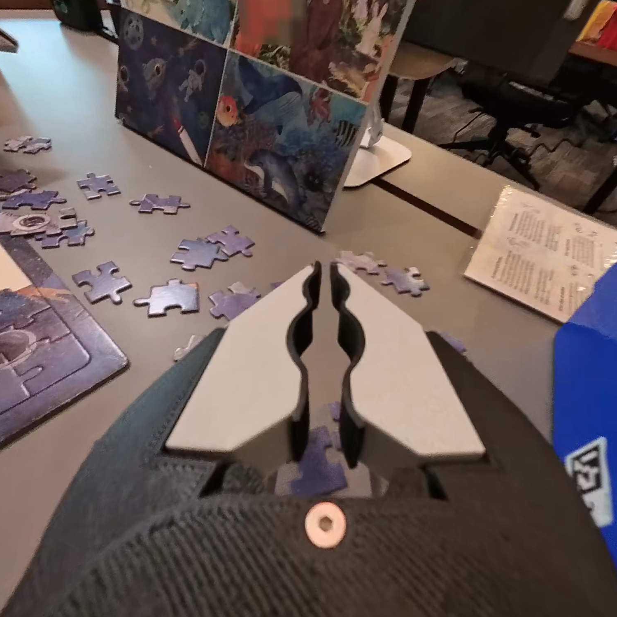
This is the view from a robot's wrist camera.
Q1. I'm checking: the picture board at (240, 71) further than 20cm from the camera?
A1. yes

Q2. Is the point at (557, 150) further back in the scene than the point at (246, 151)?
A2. yes

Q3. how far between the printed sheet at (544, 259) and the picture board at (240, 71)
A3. 34.4cm

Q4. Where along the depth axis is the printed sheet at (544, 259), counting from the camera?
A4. 31.9cm

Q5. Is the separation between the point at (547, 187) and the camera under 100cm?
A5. no

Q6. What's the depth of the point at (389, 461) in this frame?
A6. 6.9cm

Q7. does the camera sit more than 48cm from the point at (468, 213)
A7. no

